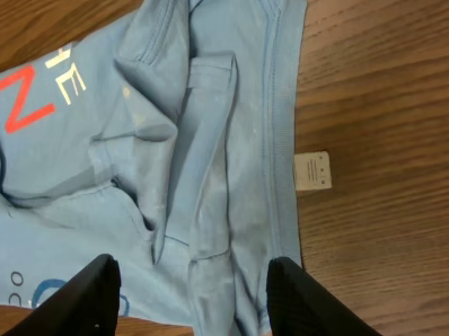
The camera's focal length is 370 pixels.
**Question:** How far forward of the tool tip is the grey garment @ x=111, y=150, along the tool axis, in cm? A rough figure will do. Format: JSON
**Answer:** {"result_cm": 18}

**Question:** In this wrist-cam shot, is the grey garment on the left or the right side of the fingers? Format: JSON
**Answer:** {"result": "left"}

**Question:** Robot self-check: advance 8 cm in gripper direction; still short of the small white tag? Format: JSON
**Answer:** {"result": true}

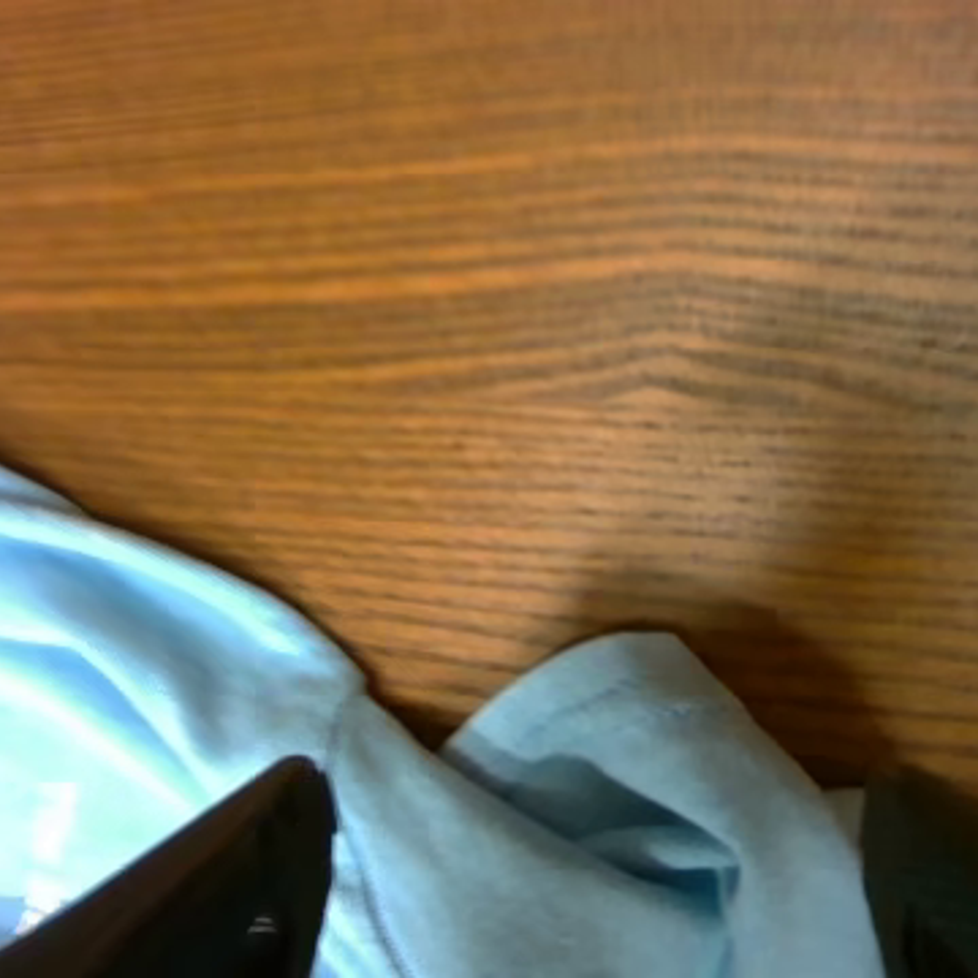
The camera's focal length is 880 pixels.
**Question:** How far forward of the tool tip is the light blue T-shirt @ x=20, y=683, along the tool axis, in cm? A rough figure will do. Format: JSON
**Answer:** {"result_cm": 7}

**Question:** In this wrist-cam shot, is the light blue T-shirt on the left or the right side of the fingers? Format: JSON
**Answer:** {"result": "left"}

